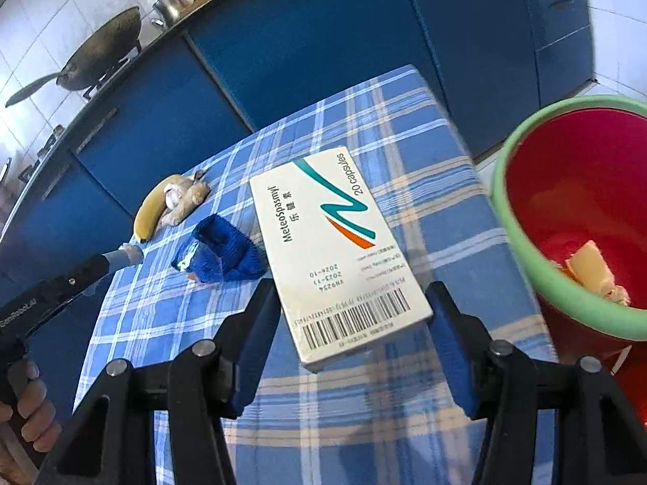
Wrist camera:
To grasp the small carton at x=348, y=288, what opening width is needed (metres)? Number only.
0.05

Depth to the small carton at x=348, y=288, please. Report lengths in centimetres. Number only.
11

